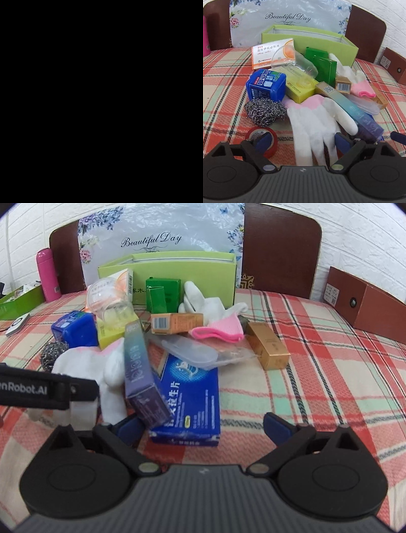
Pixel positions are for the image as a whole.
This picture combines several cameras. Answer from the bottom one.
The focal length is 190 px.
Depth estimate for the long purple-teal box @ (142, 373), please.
129 millimeters.
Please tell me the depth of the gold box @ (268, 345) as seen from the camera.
223 millimeters.
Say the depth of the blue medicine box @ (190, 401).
161 millimeters.
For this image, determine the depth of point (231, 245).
395 millimeters.
